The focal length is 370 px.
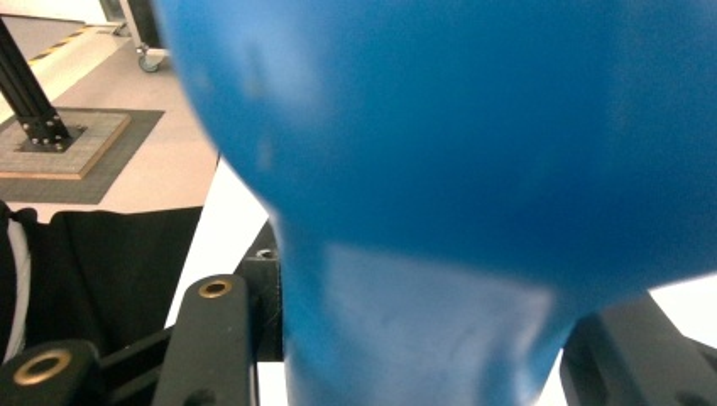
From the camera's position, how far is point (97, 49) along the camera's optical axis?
7.141ft

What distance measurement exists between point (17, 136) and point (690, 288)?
201.4 centimetres

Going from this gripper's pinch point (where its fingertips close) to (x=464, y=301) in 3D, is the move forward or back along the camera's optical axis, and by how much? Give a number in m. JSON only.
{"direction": "back", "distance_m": 0.054}

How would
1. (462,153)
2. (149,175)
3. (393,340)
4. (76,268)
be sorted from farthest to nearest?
1. (149,175)
2. (76,268)
3. (393,340)
4. (462,153)

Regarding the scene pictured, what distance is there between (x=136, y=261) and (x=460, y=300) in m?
0.384

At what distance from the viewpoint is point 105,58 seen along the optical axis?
210.4cm

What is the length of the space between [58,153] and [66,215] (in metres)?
1.335

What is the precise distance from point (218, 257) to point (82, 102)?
197.6 cm

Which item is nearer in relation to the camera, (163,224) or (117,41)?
(163,224)

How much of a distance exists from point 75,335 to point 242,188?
179 mm

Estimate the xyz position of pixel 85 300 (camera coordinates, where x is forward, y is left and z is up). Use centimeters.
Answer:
(31.6, 23.6, -8.5)

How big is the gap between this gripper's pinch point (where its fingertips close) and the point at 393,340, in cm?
5.0

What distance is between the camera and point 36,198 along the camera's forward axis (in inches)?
49.13

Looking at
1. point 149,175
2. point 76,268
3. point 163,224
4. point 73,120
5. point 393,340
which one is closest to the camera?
point 393,340

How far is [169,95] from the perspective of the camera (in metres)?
1.817

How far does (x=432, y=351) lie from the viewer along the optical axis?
0.066 meters

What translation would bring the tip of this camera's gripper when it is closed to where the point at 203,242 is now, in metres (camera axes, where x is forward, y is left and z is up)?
(0.150, 0.119, -0.022)

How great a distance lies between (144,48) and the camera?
2014 mm

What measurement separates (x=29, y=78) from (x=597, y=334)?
1754 mm

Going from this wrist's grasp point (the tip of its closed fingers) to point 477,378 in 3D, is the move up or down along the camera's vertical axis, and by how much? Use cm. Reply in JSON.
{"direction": "down", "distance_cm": 2.7}

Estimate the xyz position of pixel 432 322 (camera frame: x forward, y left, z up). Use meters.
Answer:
(0.062, -0.012, -0.020)

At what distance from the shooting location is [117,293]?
13.10 inches

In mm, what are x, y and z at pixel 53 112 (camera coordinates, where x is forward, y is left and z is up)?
(1387, 1158, 343)

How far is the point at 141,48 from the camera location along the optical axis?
2.010 meters

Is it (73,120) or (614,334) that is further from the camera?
(73,120)

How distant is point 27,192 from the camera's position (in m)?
1.272

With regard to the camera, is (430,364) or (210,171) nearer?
(430,364)
